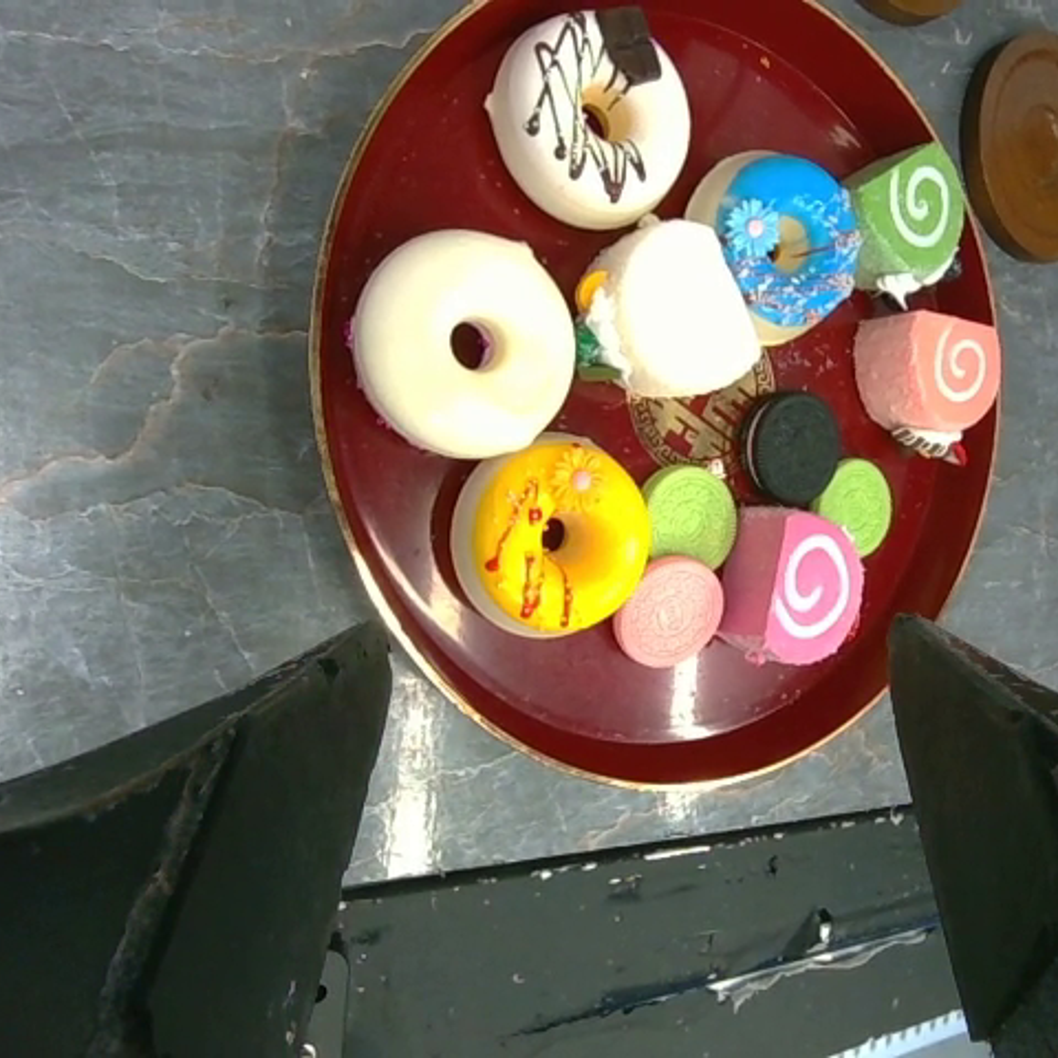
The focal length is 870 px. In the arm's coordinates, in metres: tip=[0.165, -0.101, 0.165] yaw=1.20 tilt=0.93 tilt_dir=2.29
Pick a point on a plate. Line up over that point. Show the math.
Plate: pixel (779, 76)
Spot straight below the gripper: (393, 562)
Offset right in the picture ≈ 0.158 m
Offset up in the picture ≈ 0.188 m
Picture right, in the arm's axes = (cos(yaw), sin(yaw)) = (cos(1.20), sin(1.20)) = (0.362, 0.932)
Picture up, in the arm's axes = (-sin(yaw), cos(yaw)) = (-0.932, 0.362)
Move = offset right × picture right + offset up × picture up = 0.158 × (0.362, 0.932) + 0.188 × (-0.932, 0.362) = (-0.118, 0.215) m
New position = tip + move = (0.165, -0.101) + (-0.118, 0.215) = (0.047, 0.114) m
Distance to move = √((-0.118)² + 0.215²) = 0.245 m
Lined up before the move (within 0.02 m)? 0.245 ≥ 0.02, so no
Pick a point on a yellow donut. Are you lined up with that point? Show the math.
Yellow donut: pixel (549, 541)
Spot straight below the gripper: (393, 562)
Offset right in the picture ≈ 0.053 m
Offset up in the picture ≈ 0.005 m
Picture right, in the arm's axes = (cos(yaw), sin(yaw)) = (cos(1.20), sin(1.20)) = (0.362, 0.932)
Picture up, in the arm's axes = (-sin(yaw), cos(yaw)) = (-0.932, 0.362)
Move = offset right × picture right + offset up × picture up = 0.053 × (0.362, 0.932) + 0.005 × (-0.932, 0.362) = (0.015, 0.051) m
New position = tip + move = (0.165, -0.101) + (0.015, 0.051) = (0.180, -0.050) m
Distance to move = √(0.015² + 0.051²) = 0.053 m
Lined up (within 0.02 m)? 0.053 ≥ 0.02, so no
